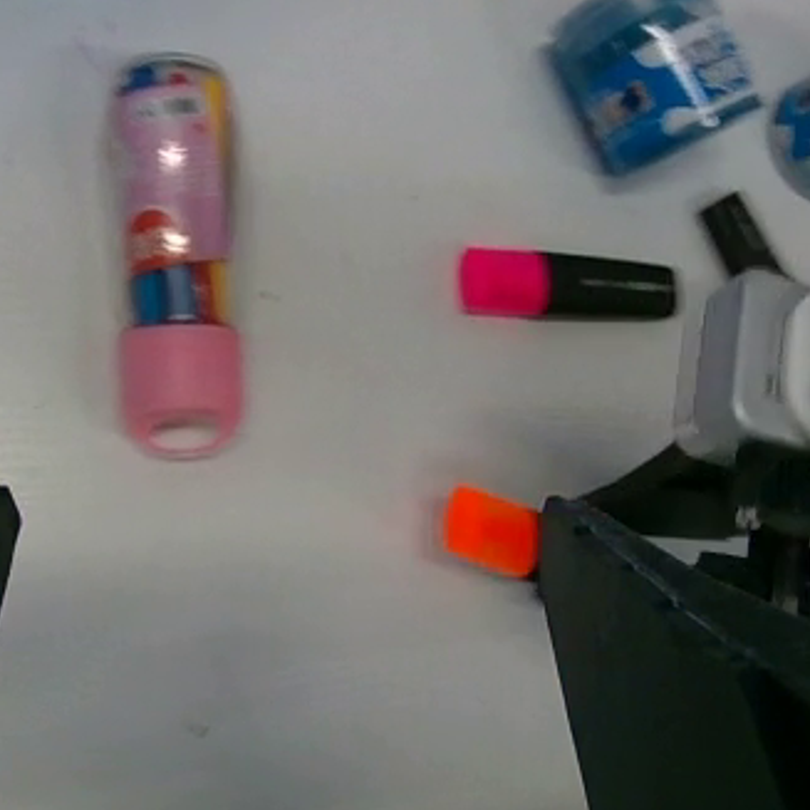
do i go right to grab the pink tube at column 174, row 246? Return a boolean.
false
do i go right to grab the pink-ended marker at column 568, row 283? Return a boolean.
true
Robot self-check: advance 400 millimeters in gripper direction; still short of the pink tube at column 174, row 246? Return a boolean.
false
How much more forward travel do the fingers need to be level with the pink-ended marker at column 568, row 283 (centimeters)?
around 21.1 centimeters
